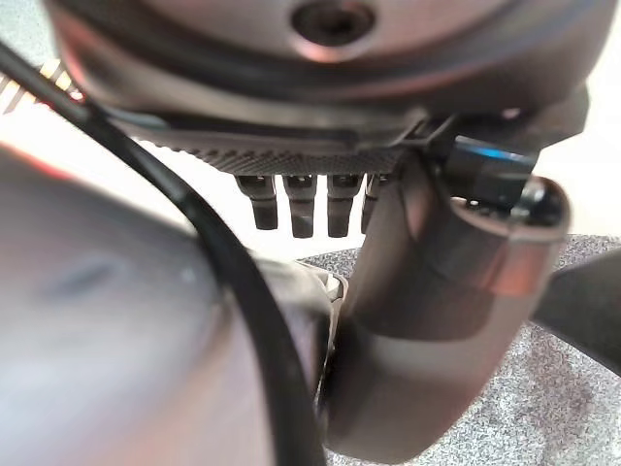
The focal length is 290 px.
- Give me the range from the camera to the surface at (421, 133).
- Close to 61 millimetres.
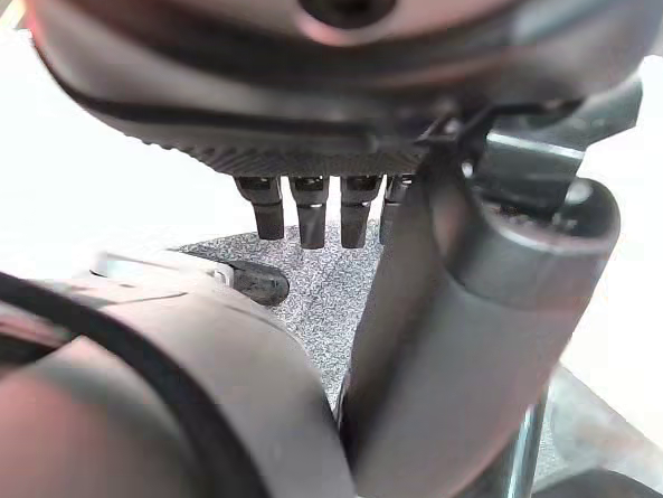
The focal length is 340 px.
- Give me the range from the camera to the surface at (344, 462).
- Close to 86 millimetres.
